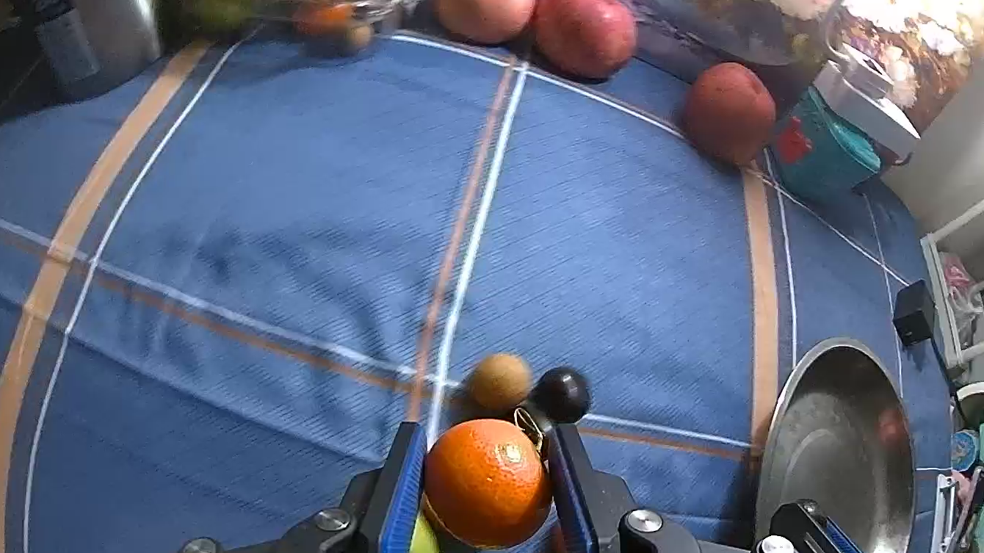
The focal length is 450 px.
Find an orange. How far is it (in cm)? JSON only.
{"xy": [487, 484], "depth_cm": 9.8}
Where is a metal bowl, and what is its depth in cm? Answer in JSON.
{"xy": [842, 453], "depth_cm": 25.0}
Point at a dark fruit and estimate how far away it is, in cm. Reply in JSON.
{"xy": [561, 394], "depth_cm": 19.5}
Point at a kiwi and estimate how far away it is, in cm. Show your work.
Pixel: (498, 381)
Edge pixels: (471, 405), (525, 361)
Apparent size = √((525 - 471)² + (405 - 361)²) = 70 px
Real size ≈ 3.1 cm
Distance from the camera = focal length × real size / apparent size = 450 × 3.1 / 70 = 19.9 cm
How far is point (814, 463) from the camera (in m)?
0.241
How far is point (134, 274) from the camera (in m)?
0.180
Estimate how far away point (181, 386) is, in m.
0.172
